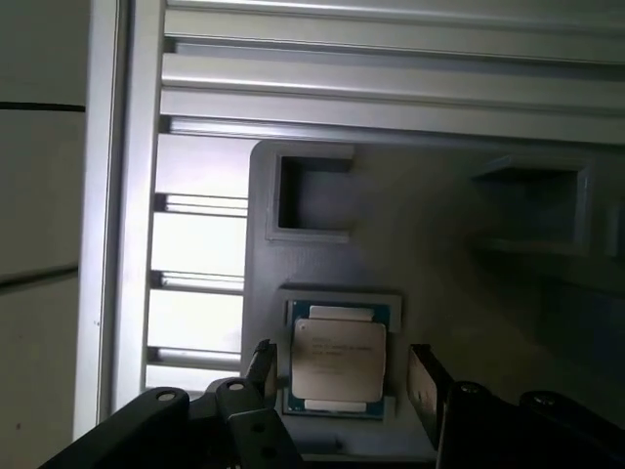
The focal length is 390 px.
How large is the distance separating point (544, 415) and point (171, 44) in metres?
0.216

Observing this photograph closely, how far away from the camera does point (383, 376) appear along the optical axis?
0.176 meters

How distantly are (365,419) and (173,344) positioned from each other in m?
0.104

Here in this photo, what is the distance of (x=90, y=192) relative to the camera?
0.195 m

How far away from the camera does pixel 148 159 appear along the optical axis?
194mm

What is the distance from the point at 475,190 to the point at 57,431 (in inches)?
50.49

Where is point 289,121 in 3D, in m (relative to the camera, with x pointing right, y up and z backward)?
(-0.012, 0.059, -0.193)

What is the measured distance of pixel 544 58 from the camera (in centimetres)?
18.9

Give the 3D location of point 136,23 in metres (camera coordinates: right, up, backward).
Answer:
(-0.089, 0.108, -0.192)

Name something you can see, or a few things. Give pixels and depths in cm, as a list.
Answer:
- cpu [337, 364]: 17.5 cm

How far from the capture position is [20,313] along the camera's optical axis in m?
1.021

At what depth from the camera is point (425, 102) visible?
0.192 metres

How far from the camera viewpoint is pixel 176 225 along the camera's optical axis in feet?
0.643

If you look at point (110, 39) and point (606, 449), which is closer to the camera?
point (606, 449)

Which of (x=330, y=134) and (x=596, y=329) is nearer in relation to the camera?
(x=596, y=329)

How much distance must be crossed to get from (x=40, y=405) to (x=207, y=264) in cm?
117.4

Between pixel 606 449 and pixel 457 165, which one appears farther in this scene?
pixel 457 165

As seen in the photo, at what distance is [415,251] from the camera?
18.7cm
